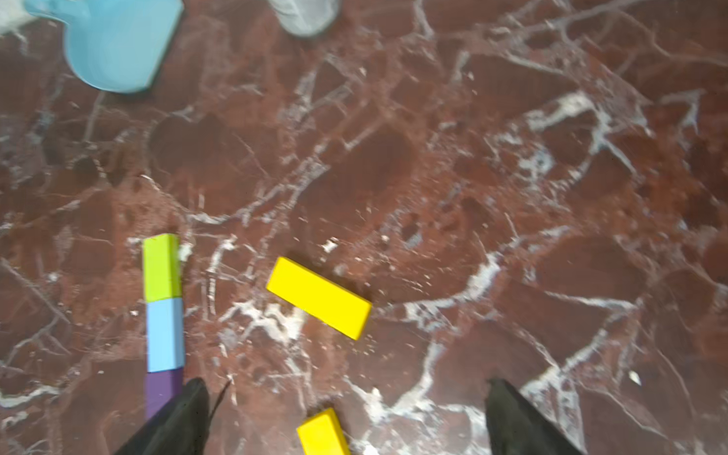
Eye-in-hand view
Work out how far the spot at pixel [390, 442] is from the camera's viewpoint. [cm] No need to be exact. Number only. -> 28
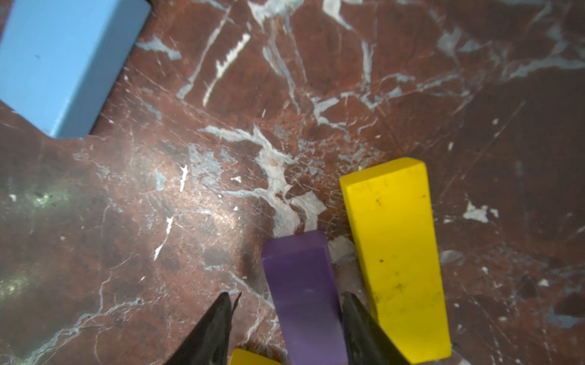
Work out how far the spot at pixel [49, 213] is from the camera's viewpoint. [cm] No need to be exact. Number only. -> 10
